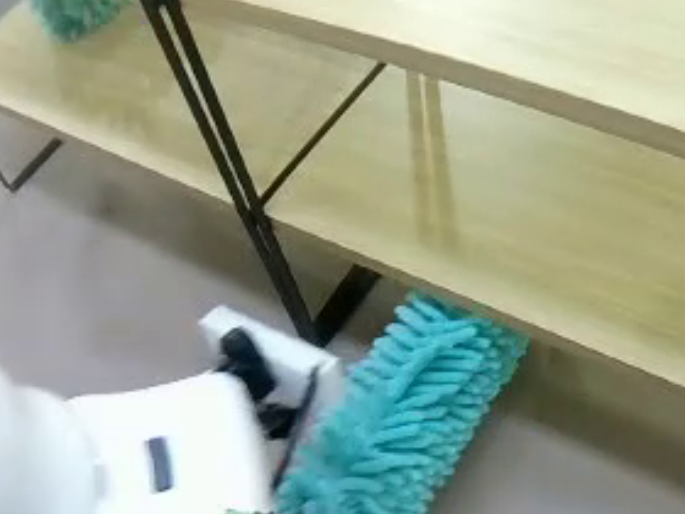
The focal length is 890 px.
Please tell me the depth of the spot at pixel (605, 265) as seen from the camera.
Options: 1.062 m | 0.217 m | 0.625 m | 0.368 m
0.625 m
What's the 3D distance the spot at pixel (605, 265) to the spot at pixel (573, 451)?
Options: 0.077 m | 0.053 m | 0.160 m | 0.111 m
0.160 m
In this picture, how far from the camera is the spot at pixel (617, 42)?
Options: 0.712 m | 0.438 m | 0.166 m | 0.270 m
0.438 m
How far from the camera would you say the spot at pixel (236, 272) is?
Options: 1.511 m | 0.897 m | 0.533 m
0.897 m
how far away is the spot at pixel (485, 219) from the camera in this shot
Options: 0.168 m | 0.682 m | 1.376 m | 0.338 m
0.682 m
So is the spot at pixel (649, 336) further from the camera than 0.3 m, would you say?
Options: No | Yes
Yes
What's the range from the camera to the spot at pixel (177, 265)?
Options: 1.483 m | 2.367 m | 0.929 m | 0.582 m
0.929 m
